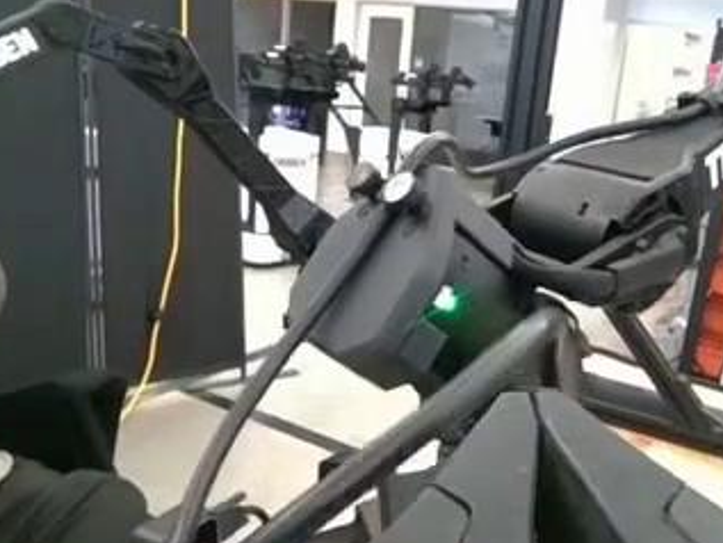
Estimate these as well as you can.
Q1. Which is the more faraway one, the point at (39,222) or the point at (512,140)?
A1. The point at (39,222).

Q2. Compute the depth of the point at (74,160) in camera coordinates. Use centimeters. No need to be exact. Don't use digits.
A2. Two hundred twenty-eight centimetres.

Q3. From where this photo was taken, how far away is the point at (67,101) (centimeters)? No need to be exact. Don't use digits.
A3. Two hundred twenty-three centimetres.

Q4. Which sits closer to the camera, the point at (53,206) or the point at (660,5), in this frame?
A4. The point at (53,206).

